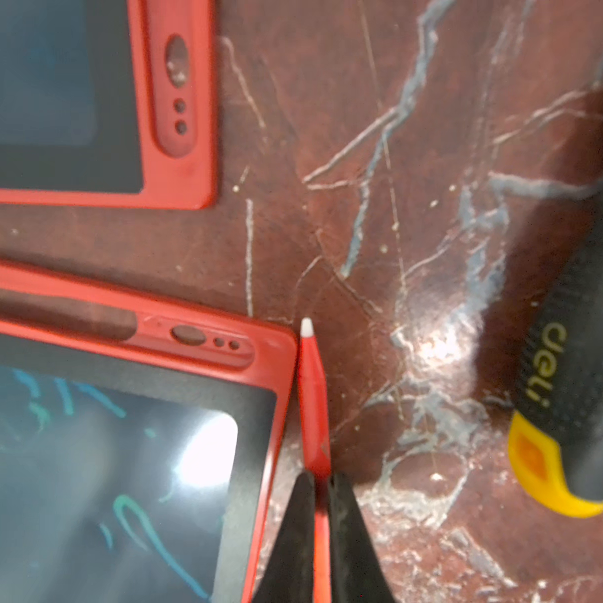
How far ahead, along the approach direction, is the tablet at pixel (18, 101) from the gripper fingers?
approximately 2 cm
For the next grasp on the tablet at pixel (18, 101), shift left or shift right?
left
